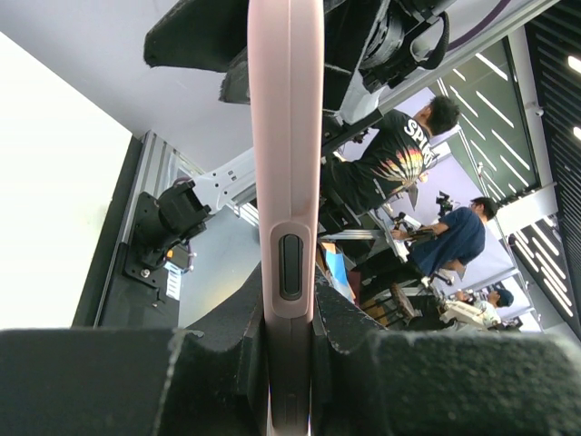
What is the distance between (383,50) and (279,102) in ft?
0.817

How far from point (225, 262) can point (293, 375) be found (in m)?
0.747

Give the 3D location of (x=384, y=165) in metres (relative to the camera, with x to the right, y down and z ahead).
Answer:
(0.524, -0.330, 2.032)

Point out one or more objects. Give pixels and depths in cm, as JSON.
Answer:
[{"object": "pink case", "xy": [286, 136], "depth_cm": 6.7}]

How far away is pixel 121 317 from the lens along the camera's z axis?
520 mm

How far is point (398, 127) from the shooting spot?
202.0cm

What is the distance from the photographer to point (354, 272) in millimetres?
3487

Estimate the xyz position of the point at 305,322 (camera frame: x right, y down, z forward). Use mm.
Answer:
(3, 24, 86)

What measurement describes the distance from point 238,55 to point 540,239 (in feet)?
17.679

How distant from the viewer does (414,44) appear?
295 mm

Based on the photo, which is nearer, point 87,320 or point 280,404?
point 280,404

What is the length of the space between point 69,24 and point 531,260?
5317 millimetres

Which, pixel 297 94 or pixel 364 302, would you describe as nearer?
pixel 297 94

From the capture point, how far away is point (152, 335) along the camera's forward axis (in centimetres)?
3.4

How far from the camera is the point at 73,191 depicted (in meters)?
0.564

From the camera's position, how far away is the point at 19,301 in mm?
418

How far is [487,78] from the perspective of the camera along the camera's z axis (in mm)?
4000

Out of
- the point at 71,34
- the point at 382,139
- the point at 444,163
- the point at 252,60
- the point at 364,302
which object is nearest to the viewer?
the point at 252,60
